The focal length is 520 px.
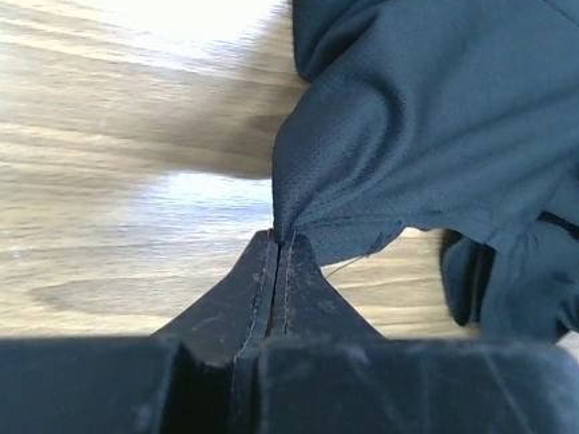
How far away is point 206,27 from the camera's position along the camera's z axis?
0.531 feet

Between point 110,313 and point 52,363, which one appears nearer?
point 52,363

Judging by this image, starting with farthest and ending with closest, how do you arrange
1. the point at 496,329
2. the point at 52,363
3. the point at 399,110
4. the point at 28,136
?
the point at 496,329 → the point at 399,110 → the point at 28,136 → the point at 52,363

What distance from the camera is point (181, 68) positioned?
0.539 feet

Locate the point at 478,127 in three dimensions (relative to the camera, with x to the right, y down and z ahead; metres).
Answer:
(0.074, -0.035, 0.201)

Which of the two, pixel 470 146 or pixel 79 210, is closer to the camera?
pixel 79 210

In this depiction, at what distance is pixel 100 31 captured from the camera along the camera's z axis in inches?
5.91

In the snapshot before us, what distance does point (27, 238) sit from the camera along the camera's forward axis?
0.17 m

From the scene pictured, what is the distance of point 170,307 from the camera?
0.20 metres

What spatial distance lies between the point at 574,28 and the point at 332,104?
11.4 centimetres

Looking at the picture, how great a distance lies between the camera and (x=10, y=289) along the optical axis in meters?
0.17

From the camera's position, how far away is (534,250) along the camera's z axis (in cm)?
26.5

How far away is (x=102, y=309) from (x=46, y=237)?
0.113 ft

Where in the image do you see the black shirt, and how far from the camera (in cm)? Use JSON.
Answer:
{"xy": [500, 86], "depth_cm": 19.6}

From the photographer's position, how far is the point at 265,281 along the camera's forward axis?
106 mm

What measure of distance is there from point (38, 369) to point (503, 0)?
0.20m

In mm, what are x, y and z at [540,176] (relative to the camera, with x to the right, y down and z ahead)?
(116, -18, 237)

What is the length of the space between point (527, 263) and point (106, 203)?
0.684ft
